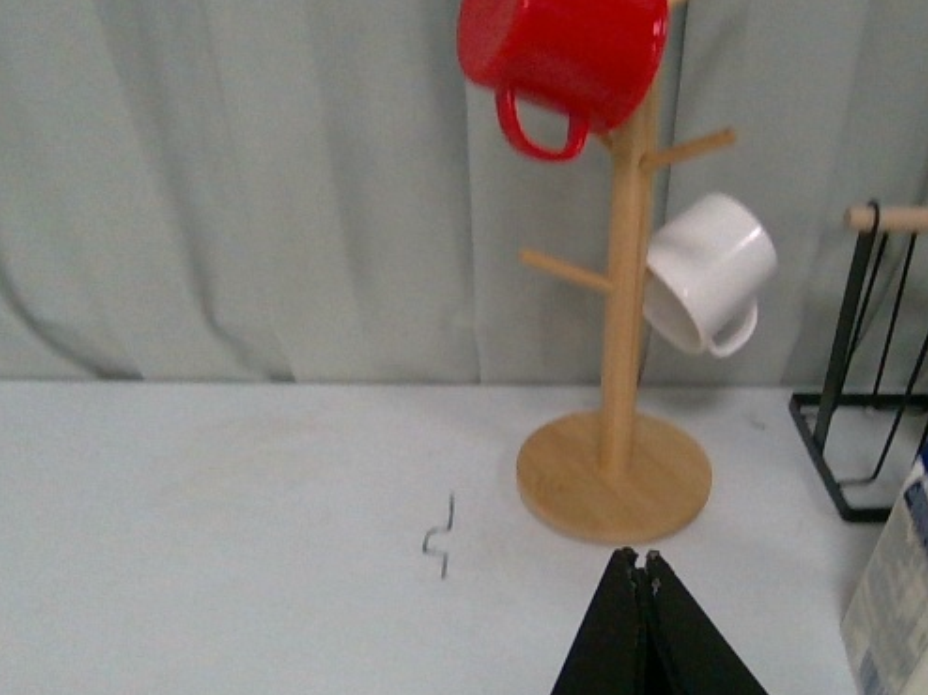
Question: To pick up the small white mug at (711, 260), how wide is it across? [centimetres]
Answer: 6.7 centimetres

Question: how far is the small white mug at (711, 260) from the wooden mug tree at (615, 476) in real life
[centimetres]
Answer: 14.7 centimetres

